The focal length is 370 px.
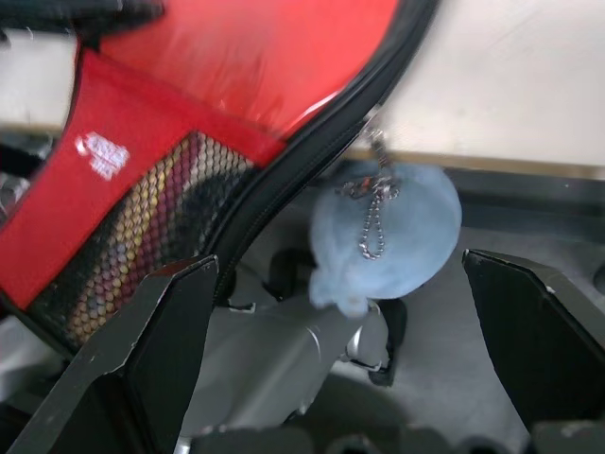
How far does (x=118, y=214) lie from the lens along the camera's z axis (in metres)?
0.16

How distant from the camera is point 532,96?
0.441 ft

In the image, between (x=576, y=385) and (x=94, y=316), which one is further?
(x=94, y=316)

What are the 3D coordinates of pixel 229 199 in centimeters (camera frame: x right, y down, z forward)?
(-2.7, -1.1, 14.6)

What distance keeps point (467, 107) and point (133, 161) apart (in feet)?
0.46

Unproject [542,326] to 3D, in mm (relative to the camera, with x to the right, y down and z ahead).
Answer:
(47, 19, 71)

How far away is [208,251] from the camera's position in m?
0.15

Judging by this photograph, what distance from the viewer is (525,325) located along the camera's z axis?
0.08 meters

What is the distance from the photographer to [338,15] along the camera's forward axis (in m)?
0.15

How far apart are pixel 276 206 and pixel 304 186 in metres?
0.01

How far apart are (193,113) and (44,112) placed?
0.13 meters

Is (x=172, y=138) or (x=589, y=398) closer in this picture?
(x=589, y=398)

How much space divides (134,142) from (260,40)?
7.0 centimetres

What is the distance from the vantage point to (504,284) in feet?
0.28

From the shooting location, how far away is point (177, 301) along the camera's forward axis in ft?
0.25

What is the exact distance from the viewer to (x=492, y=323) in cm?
8.8

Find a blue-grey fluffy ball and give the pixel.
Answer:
[398, 227]

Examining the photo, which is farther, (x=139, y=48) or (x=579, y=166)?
(x=139, y=48)
